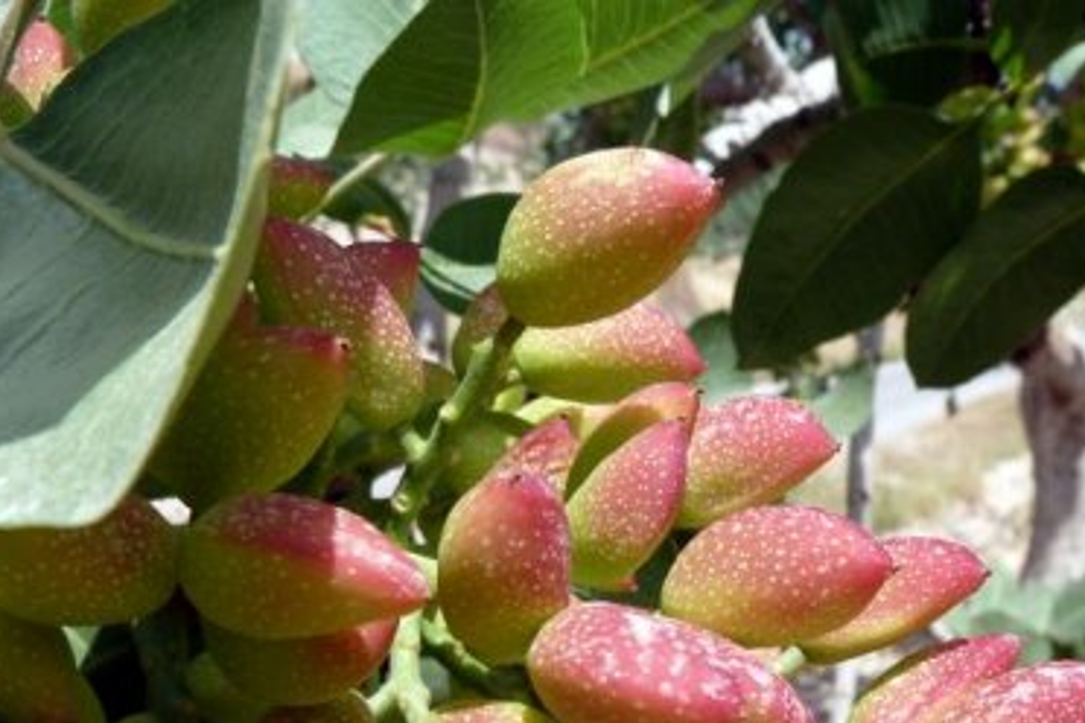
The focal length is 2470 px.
Which of these two is further from the camera: pixel [663, 360], the pink-tinged nut seen at [296, 567]?
Pixel [663, 360]
Who's closer to the camera, pixel [529, 508] or pixel [1051, 16]?
Pixel [529, 508]
Give the depth of pixel [511, 71] relative to the camera.
Around 293 mm
how far away is pixel [1051, 16] from the pink-tinged nut seen at [296, 567]
Around 195 mm
I want to know how far pixel [663, 360] is from pixel [511, 71].
Around 39 mm
